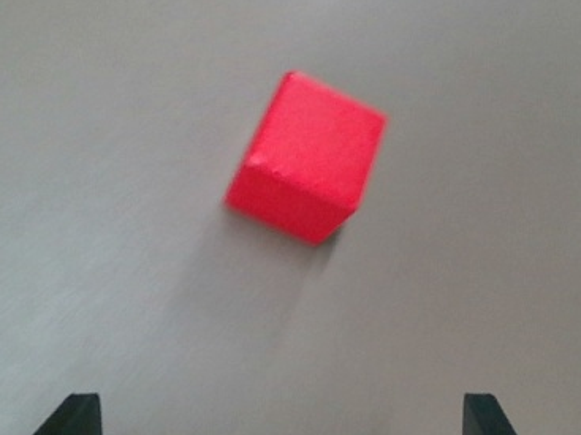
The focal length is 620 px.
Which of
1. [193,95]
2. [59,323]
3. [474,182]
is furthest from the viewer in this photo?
[474,182]

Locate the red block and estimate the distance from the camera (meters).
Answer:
[306,158], 0.244 meters

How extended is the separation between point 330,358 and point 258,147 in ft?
0.316

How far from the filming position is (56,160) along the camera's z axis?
26.2 centimetres

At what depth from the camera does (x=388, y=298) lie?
28.6 cm

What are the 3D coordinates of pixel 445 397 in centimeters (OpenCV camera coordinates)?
(7.0, 8.0, 27.6)

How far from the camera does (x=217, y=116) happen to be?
292mm

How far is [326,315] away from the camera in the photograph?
27.4cm

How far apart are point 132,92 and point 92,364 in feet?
0.398

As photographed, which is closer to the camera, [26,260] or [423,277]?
[26,260]

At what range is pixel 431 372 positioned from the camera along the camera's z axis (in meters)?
0.278

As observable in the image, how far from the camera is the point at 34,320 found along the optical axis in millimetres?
238

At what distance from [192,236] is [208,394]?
0.215 feet

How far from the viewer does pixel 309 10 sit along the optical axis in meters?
0.332

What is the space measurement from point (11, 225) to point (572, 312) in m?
0.268

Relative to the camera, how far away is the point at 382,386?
0.270 metres

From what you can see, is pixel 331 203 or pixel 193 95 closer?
pixel 331 203

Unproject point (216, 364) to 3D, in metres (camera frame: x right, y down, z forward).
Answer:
(-0.030, 0.059, 0.252)
